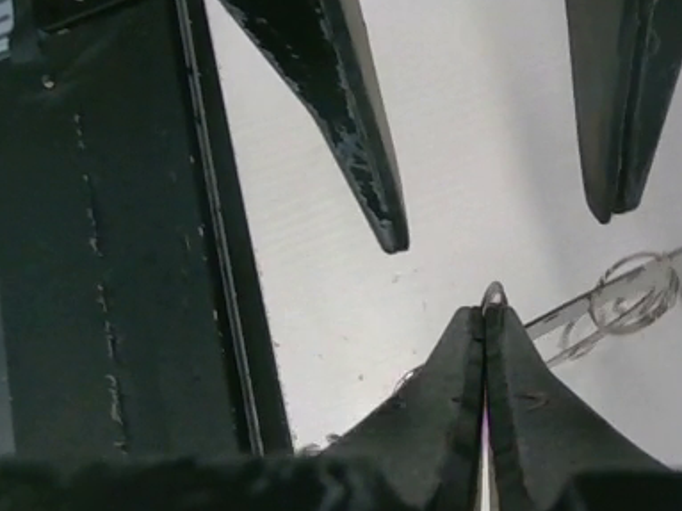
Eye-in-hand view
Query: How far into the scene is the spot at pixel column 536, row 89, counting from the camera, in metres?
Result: It's about 0.354 metres away.
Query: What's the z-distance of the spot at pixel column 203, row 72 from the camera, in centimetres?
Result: Looks like 43.6 centimetres.
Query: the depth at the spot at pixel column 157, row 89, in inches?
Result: I'd say 17.6 inches.
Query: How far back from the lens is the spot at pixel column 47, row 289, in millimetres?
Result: 456 millimetres from the camera.
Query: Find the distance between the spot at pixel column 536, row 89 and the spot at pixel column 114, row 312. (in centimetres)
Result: They're about 24.9 centimetres apart.
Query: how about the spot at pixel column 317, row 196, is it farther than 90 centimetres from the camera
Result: no
